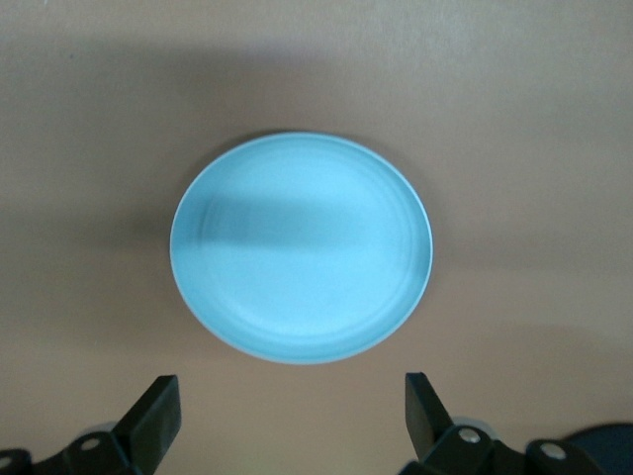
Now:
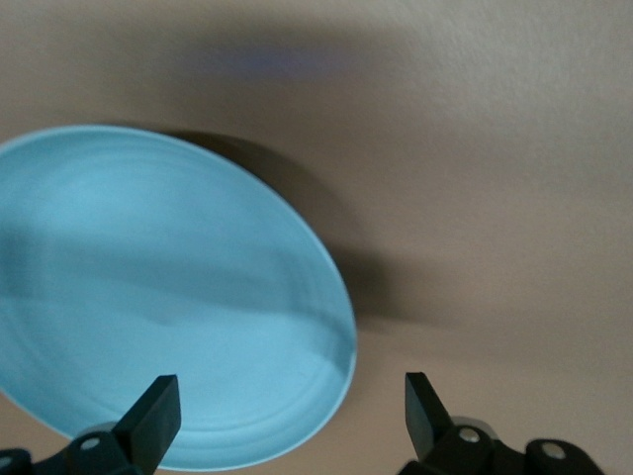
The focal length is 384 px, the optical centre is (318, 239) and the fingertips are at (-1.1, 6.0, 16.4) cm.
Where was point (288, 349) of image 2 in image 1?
[380, 269]
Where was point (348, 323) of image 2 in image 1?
[426, 242]
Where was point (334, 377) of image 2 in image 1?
[414, 282]
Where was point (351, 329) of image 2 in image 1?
[428, 245]
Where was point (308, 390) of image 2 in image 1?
[395, 296]
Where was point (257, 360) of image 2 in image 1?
[359, 280]
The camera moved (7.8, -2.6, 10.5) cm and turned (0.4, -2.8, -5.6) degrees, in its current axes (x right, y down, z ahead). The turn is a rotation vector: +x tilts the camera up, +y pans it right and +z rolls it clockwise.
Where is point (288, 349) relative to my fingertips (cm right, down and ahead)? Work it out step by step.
Same point in image 1: (380, 269)
Lens distortion: small
Corrected for the turn = (380, 269) rotated by (-0.4, 2.8, 5.6) degrees = (396, 279)
Disparity in x = 396 - 288 = 108 px
Pixels from centre = 396 - 318 = 78 px
Depth = (focal length * move right - pixels from centre * move ahead) / disparity = (384 * 7.8 - 78 * 10.5) / 108 = (2995.2 - 819) / 108 = 2176.2 / 108 = 20.1 cm
Right of the camera = (x - centre x) * depth / focal length = (288 - 318) * 20.1 / 384 = -1.6 cm
Down from the camera = (y - centre y) * depth / focal length = (349 - 239) * 20.1 / 384 = 5.8 cm
Offset = (right, down, depth) - fingertips = (-1.6, 5.8, 20.1) - (-1.1, 6.0, 16.4) = (-0.5, -0.2, 3.7) cm
Would closing now pinch that exact spot? no
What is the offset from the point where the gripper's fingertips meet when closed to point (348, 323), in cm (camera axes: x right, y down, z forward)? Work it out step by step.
Same point in image 1: (426, 242)
Lens distortion: small
Corrected for the turn = (426, 242) rotated by (-0.4, 2.8, 5.6) degrees = (446, 256)
Disparity in x = 446 - 348 = 98 px
Pixels from centre = 446 - 318 = 128 px
Depth = (focal length * move right - pixels from centre * move ahead) / disparity = (384 * 7.8 - 128 * 10.5) / 98 = (2995.2 - 1344) / 98 = 1651.2 / 98 = 16.8 cm
Right of the camera = (x - centre x) * depth / focal length = (348 - 318) * 16.8 / 384 = 1.3 cm
Down from the camera = (y - centre y) * depth / focal length = (323 - 239) * 16.8 / 384 = 3.7 cm
Offset = (right, down, depth) - fingertips = (1.3, 3.7, 16.8) - (-1.1, 6.0, 16.4) = (2.4, -2.3, 0.4) cm
Would closing now pinch that exact spot? no
